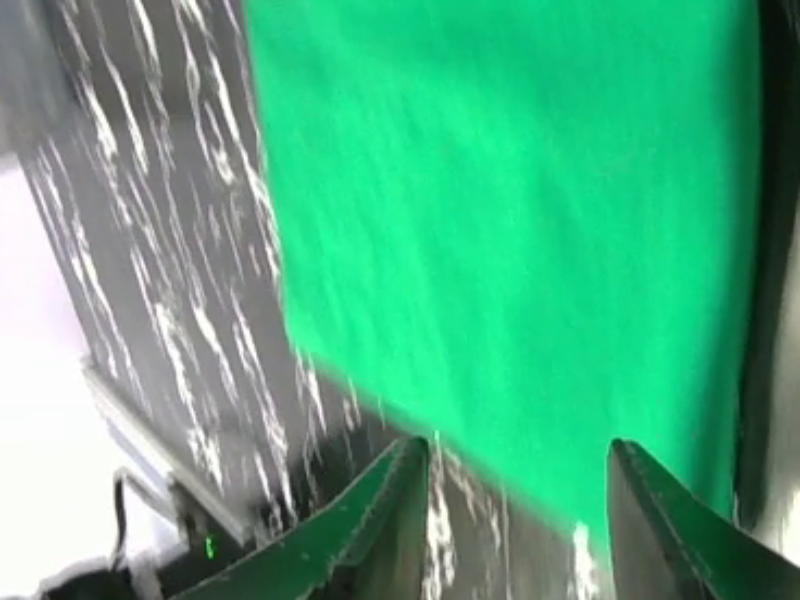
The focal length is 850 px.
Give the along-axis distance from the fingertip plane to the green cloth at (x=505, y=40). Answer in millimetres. About 107 mm, forward only.
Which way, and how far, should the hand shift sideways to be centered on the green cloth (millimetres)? For the green cloth: 3 mm to the left.
